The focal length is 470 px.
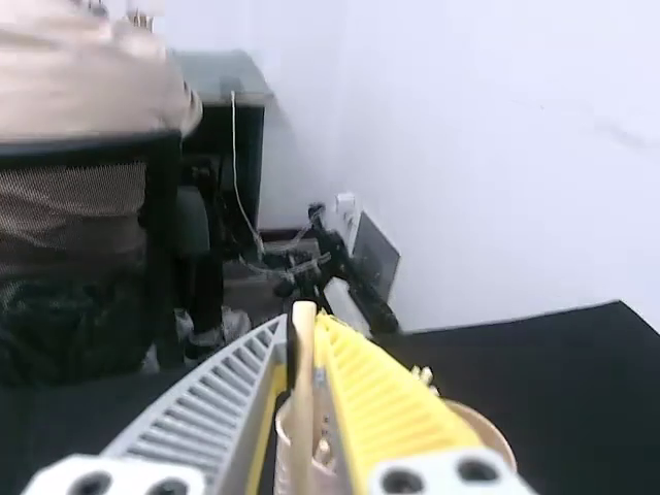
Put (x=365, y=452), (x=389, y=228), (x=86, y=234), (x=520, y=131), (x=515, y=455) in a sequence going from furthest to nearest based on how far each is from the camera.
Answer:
(x=389, y=228)
(x=520, y=131)
(x=86, y=234)
(x=515, y=455)
(x=365, y=452)

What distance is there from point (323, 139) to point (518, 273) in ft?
3.192

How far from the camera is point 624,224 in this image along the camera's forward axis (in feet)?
2.363

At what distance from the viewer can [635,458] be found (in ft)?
1.662

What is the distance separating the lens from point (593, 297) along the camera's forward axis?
2.593 ft

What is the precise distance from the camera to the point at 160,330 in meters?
0.803

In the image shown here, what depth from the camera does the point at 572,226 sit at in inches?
31.62

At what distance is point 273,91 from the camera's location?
1.638 m

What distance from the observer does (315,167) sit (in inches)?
70.13

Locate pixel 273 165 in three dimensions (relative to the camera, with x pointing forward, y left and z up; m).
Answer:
(1.778, 0.171, 0.290)

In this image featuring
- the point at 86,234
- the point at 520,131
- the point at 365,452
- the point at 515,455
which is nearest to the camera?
the point at 365,452

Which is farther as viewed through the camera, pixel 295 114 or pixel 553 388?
pixel 295 114

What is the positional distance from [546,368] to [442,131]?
0.643m

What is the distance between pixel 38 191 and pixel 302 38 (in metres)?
1.173

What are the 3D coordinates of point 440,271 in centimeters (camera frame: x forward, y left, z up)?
(118.5, -30.8, -7.5)

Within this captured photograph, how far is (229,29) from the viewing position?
153.1 cm

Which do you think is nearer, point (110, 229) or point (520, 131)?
point (110, 229)

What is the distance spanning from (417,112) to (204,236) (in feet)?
2.065

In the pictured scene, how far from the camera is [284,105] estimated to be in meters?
1.655

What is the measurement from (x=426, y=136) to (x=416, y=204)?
183 mm

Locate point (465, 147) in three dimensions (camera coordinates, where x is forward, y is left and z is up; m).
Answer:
(1.028, -0.321, 0.206)

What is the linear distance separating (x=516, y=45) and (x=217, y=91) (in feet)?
3.018

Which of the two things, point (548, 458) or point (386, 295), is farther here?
point (386, 295)
